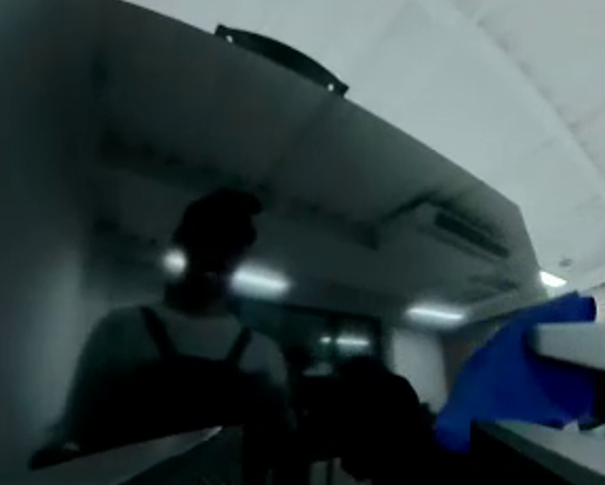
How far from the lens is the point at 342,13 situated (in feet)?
4.665

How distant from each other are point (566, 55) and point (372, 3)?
1243 millimetres

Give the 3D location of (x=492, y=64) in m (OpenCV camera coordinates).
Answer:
(1.001, -1.021, 1.451)

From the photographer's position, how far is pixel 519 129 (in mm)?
1923

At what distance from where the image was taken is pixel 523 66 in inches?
59.91

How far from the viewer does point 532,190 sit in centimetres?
246.9

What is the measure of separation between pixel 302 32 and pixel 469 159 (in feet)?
5.061

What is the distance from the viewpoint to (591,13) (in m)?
1.125

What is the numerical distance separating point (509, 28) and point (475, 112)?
60.7 cm

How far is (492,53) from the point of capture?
1399mm

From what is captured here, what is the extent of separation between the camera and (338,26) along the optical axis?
1.484m

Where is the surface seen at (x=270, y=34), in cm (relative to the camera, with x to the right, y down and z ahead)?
(-19.7, -107.9, 154.3)

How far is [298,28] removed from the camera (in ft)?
4.951

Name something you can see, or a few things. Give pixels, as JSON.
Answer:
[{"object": "cloth", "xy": [515, 378]}]
